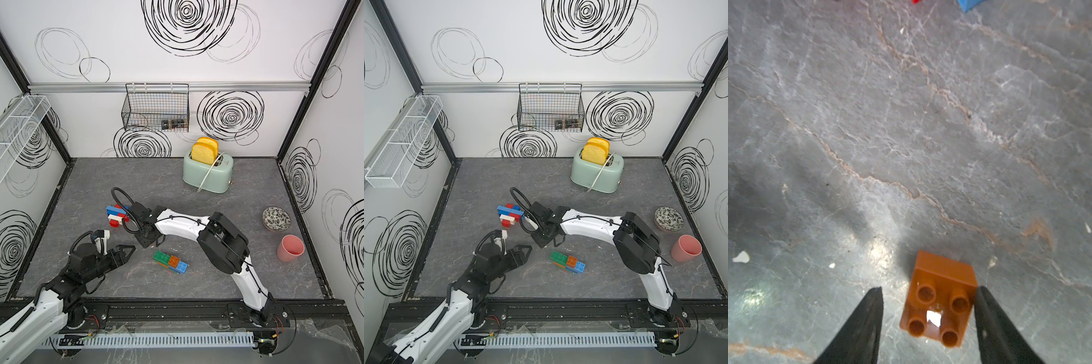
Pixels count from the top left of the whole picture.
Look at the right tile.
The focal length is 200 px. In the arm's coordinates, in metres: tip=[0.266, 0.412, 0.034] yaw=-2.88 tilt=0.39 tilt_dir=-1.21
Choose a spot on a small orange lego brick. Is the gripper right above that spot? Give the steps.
Small orange lego brick: pixel (939, 302)
Spot straight below the gripper: (929, 297)
Gap right in the picture: about 0.005 m
Gap up in the picture: about -0.002 m
Picture right, in the arm's axes = (cos(yaw), sin(yaw)) = (cos(-2.88), sin(-2.88)) = (-0.966, -0.259)
Picture up, in the arm's axes = (-sin(yaw), cos(yaw)) = (0.259, -0.966)
Move = gap right * picture right + gap up * picture up = 0.005 * (-0.966, -0.259) + (-0.002) * (0.259, -0.966) = (-0.005, 0.001) m
New position = tip + move = (0.266, 0.412) + (-0.005, 0.001) = (0.261, 0.413) m
Distance to move = sqrt((-0.005)^2 + 0.001^2) = 0.005 m
Lined up (within 0.02 m)? 0.005 < 0.02, so yes
